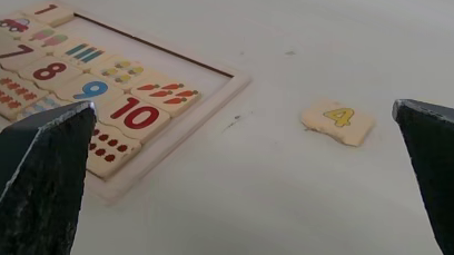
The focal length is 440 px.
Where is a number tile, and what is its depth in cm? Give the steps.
Location: (328, 117)
Edge pixels: (307, 109), (366, 133)
Size in pixels = √((366 − 307)² + (133 − 109)²) = 64 px
Physical size ≈ 3.6 cm
Distance from the camera = focal length × physical size ÷ size in pixels = 440 × 3.6 ÷ 64 = 24.8 cm
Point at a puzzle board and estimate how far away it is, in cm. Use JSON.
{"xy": [21, 65], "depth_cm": 29.0}
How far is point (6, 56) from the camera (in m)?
0.299
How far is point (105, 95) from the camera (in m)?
0.265
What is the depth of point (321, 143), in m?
0.240
